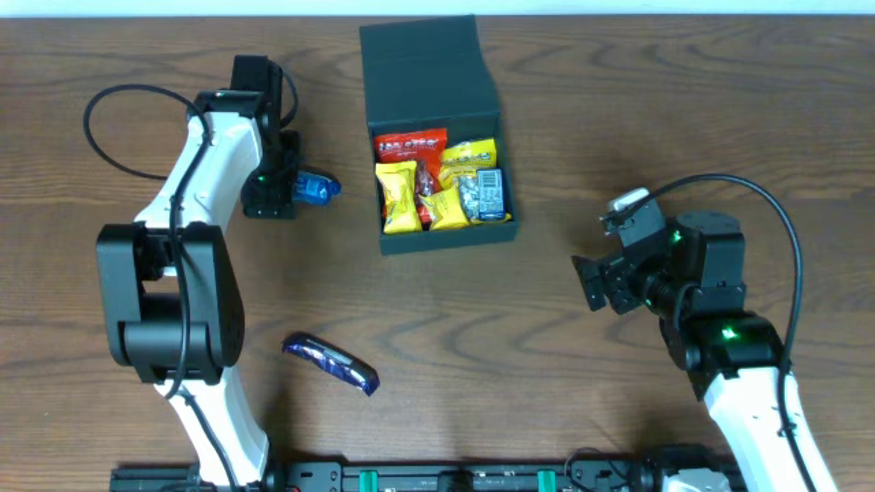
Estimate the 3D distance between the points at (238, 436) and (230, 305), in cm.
17.8
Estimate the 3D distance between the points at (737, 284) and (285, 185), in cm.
55.0
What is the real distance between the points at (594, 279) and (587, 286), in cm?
1.1
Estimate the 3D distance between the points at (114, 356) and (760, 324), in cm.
55.4
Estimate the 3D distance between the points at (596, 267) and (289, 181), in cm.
40.8
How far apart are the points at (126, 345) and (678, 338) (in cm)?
47.7
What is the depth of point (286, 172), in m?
0.808
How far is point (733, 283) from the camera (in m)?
0.583
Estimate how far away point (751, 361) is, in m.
0.533
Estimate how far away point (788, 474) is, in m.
0.470
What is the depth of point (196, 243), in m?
0.482
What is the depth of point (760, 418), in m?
0.501
